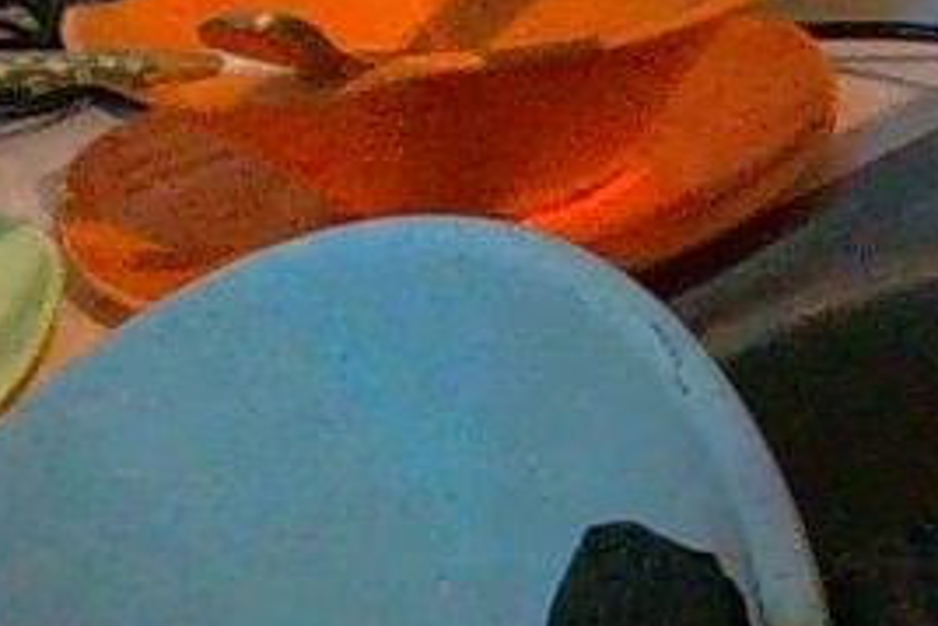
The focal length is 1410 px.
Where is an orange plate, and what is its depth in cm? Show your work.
Pixel: (663, 145)
Edge pixels: (65, 246), (831, 118)
Span in pixels = sqrt((831 - 65)^2 + (246 - 118)^2) = 777 px
Actual span: about 21.0 cm
Depth = focal length * actual span / span in pixels = 1410 * 21.0 / 777 = 38.1 cm
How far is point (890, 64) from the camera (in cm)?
43.6
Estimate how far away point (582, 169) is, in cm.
36.0
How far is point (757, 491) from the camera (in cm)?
9.6
